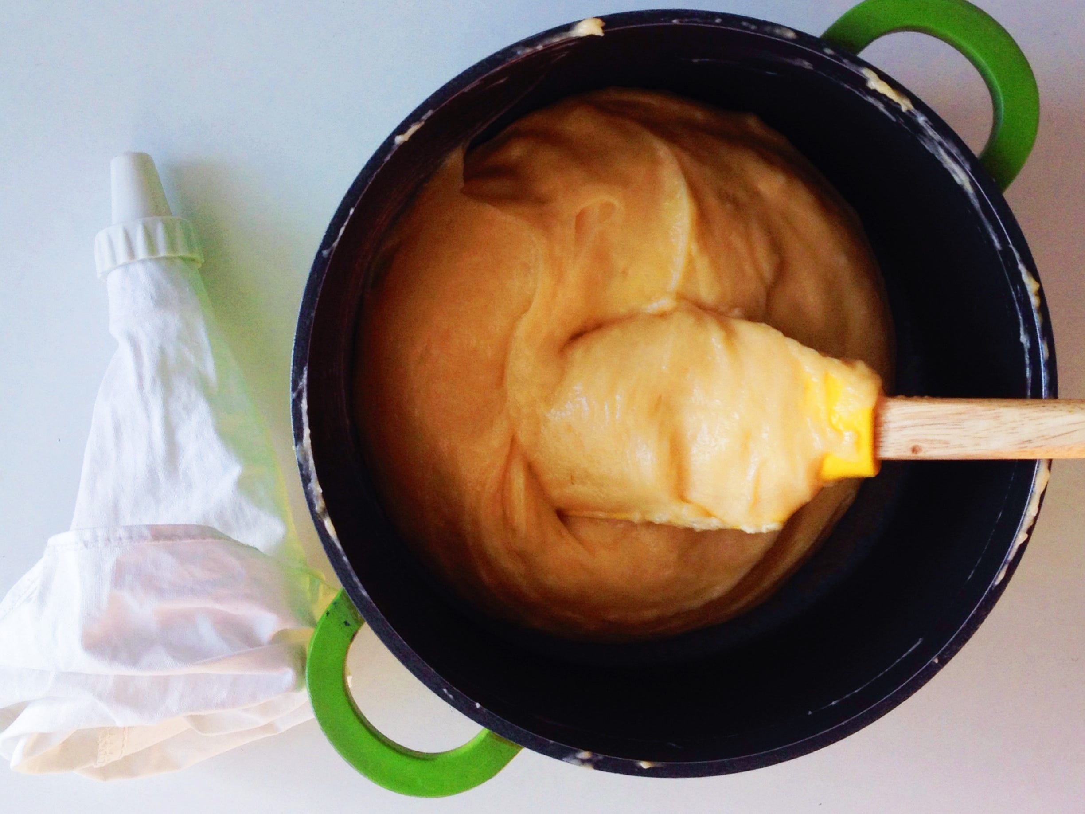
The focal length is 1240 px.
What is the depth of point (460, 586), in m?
0.407
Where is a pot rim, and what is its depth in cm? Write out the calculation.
Position in the image: (860, 86)
Edge pixels: (405, 661), (926, 107)
Size in the image = √((926 - 405)² + (661 - 107)²) = 760 px
Physical size ≈ 21.3 cm
Distance = focal length · physical size / size in the image = 1240 · 21.3 / 760 = 34.8 cm
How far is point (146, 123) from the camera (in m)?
0.416
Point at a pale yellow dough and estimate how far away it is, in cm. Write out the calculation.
Position in the image: (616, 364)
Edge pixels: (512, 616), (720, 112)
Size in the image = √((720 - 512)² + (616 - 112)²) = 545 px
Physical size ≈ 17.0 cm
Distance = focal length · physical size / size in the image = 1240 · 17.0 / 545 = 38.7 cm
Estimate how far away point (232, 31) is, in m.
0.413
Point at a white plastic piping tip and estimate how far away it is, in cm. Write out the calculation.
Position in the image: (136, 189)
Edge pixels: (126, 153), (144, 217)
Size in the image = √((144 - 126)² + (217 - 153)²) = 66 px
Physical size ≈ 2.2 cm
Distance = focal length · physical size / size in the image = 1240 · 2.2 / 66 = 41.3 cm
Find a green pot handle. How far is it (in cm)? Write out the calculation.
Position in the image: (376, 745)
Edge pixels: (309, 653), (466, 790)
Size in the image = √((466 - 309)² + (790 - 653)²) = 208 px
Physical size ≈ 6.2 cm
Distance = focal length · physical size / size in the image = 1240 · 6.2 / 208 = 37.0 cm
